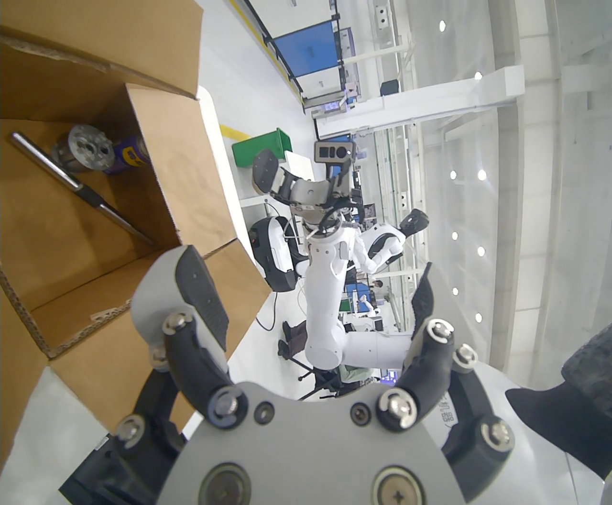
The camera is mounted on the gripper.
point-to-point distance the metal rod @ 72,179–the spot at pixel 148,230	13.3 cm
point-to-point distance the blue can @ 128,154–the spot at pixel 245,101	269.8 cm
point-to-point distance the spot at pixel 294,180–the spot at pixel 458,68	606.3 cm
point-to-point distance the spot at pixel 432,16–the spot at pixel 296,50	340.5 cm
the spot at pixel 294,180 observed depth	33.7 cm
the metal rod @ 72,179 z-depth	28.2 cm
